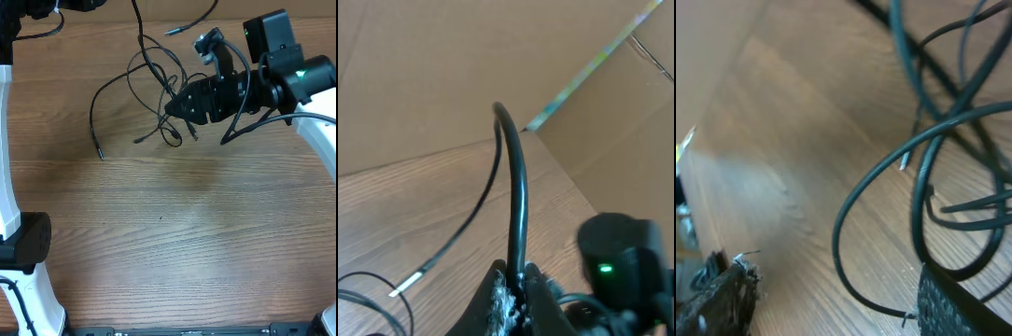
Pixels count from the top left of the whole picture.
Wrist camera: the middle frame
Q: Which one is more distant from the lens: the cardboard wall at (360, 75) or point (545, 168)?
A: Point (545, 168) is the more distant one.
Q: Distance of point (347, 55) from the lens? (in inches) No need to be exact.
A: 15 in.
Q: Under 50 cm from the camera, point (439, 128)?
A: no
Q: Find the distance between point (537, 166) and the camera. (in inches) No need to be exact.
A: About 39 in.
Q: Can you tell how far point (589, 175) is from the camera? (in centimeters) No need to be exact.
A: 103 cm.
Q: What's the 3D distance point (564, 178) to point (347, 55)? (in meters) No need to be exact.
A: I get 0.80 m.
